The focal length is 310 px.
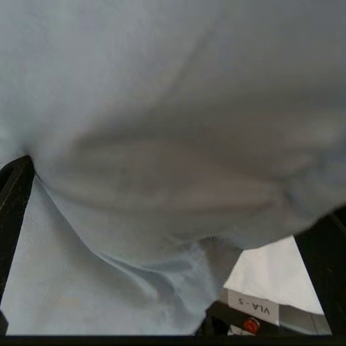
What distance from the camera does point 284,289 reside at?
9.22 inches

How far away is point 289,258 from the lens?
0.219m

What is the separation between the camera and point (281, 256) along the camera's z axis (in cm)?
22.2

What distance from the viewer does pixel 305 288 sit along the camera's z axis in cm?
22.3

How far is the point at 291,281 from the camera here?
227mm
